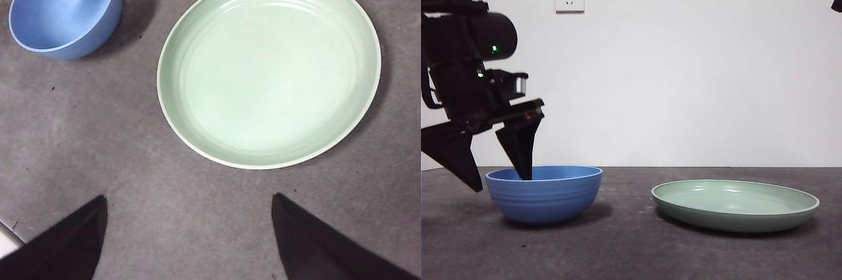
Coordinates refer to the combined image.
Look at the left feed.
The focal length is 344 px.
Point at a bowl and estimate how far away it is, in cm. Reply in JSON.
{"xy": [68, 4], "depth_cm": 43.8}
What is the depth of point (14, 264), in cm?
7.9
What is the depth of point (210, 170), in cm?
32.6
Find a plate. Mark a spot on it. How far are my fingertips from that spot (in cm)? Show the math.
Where the fingertips would meet: at (191, 205), depth ≈ 12.3 cm
Plate: at (270, 66), depth ≈ 34.0 cm
Forward = object depth − fingertip depth = 34.0 − 12.3 = 21.7 cm
Right of the fingertips ≈ 8.0 cm
Down from the fingertips ≈ -8.5 cm
Total distance = √(forward² + right² + down²) = √(21.7² + 8.0² + (-8.5)²) = 24.6 cm
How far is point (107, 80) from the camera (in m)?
0.395
